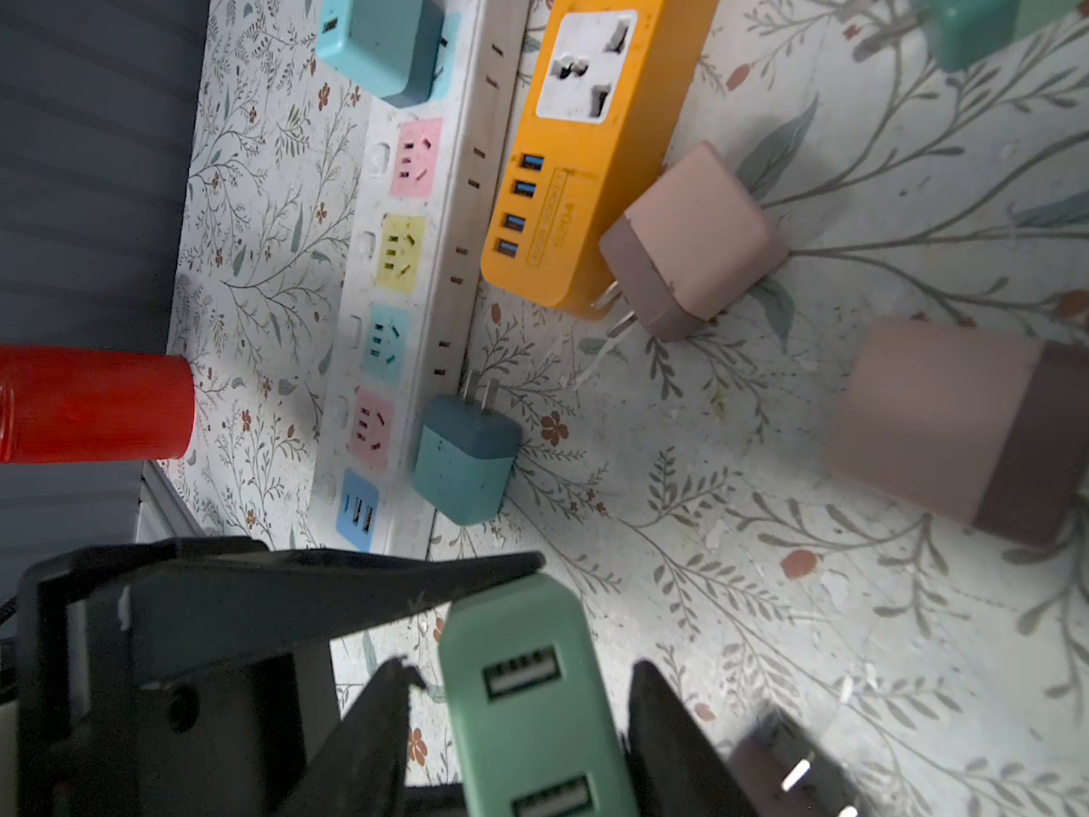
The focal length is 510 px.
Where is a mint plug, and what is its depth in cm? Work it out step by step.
Location: (538, 741)
Edge pixels: (455, 742), (610, 710)
Size in the image = sqrt((610 - 455)^2 + (742 - 710)^2) = 158 px
Physical size: about 2.5 cm
Depth = focal length * physical size / size in the image = 510 * 2.5 / 158 = 8.1 cm
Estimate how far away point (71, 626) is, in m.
0.103
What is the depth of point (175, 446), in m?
0.521
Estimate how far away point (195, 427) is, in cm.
51.7
